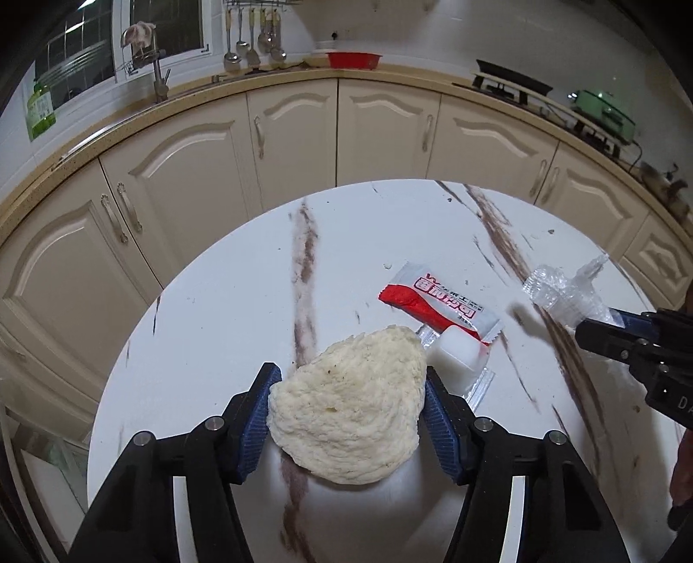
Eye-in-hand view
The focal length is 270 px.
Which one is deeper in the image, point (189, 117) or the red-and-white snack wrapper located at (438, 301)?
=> Point (189, 117) is further away.
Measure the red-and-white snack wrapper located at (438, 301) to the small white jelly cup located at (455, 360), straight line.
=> Looks like 0.049 metres.
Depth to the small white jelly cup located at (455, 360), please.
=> 0.117 metres, roughly.
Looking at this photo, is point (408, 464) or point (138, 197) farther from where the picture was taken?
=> Point (138, 197) sits farther back.
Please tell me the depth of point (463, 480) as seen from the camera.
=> It's roughly 0.067 metres from the lens.
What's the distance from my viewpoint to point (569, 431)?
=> 0.113 metres from the camera.
